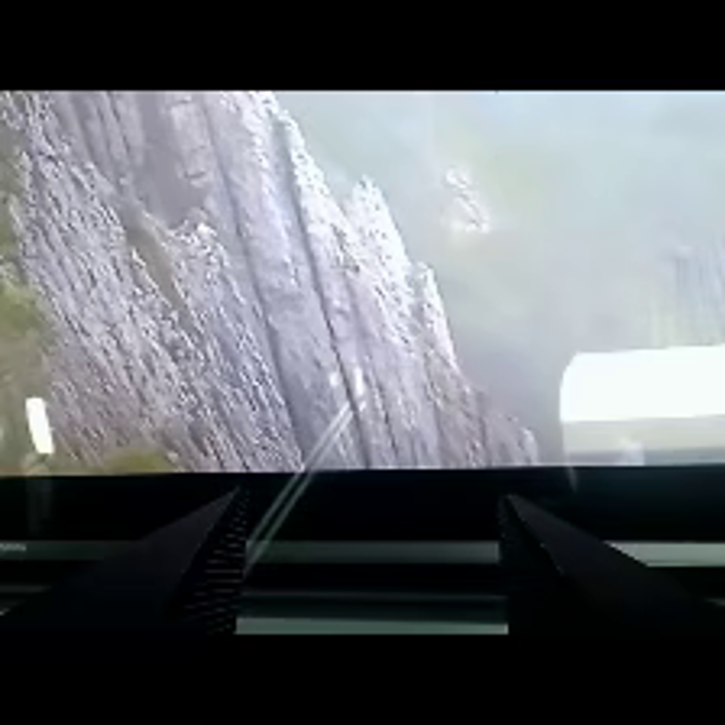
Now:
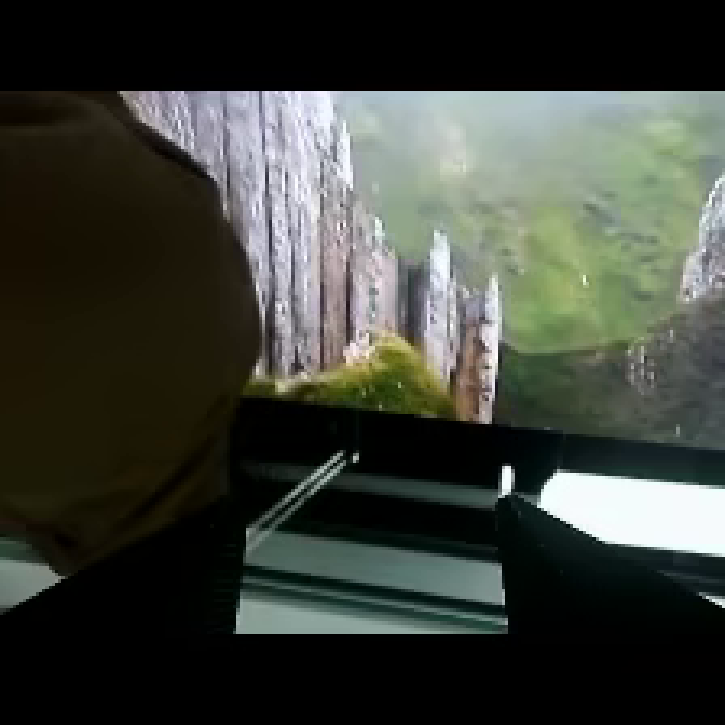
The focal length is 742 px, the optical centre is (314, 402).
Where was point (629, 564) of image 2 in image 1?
on the gripper
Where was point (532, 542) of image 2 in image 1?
on the gripper
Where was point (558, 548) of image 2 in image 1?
on the gripper
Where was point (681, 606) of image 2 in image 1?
on the gripper
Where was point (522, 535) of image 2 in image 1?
on the gripper
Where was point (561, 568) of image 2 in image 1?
on the gripper
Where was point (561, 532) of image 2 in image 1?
on the gripper
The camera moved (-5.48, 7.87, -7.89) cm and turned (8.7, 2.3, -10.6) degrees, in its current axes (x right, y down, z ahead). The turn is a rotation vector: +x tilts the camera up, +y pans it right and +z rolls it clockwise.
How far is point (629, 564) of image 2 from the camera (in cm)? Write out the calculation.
In image 1: it moves with the camera, so can't triangulate
Estimated depth ≈ 12.4 cm
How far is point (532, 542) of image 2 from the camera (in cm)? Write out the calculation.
In image 1: it moves with the camera, so can't triangulate
Estimated depth ≈ 14.6 cm
